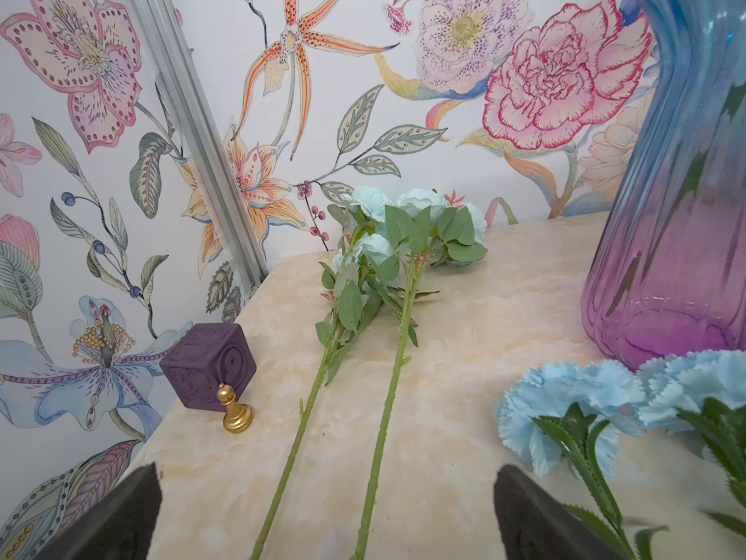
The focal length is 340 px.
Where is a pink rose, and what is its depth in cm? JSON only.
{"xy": [568, 75], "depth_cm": 37.7}
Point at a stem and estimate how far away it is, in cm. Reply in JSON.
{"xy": [415, 263], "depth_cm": 33.7}
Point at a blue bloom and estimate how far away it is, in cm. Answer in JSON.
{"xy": [1, 373], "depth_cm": 26.9}
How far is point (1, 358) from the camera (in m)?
0.270
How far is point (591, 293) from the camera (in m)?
0.249
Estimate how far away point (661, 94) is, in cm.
18.7
